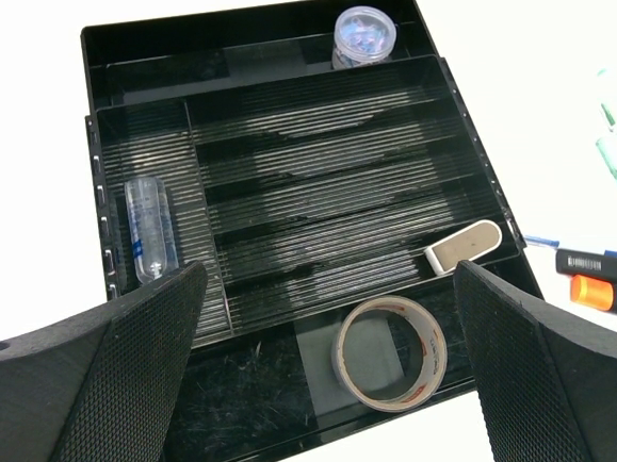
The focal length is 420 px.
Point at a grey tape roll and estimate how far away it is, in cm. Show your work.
Position in the image: (432, 340)
Edges: (365, 405), (417, 302)
Apparent span = √((417 − 365)² + (405 − 302)²) = 115 px
Real span ≈ 8.5 cm
Distance = focal length × real span ÷ apparent span = 420 × 8.5 ÷ 115 = 31.0 cm
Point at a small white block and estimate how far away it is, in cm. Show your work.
Position in the image: (464, 247)
Edges: (430, 263), (500, 228)
Apparent span = √((500 − 430)² + (263 − 228)²) = 78 px
Real span ≈ 6.7 cm
Distance = focal length × real span ÷ apparent span = 420 × 6.7 ÷ 78 = 36.1 cm
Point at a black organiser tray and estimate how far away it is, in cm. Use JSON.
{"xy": [245, 26], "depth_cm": 41.7}
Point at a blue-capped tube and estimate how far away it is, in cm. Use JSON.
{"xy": [149, 228], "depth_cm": 33.3}
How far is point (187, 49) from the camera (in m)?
0.419
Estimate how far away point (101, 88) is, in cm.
37.4
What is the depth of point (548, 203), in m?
0.426
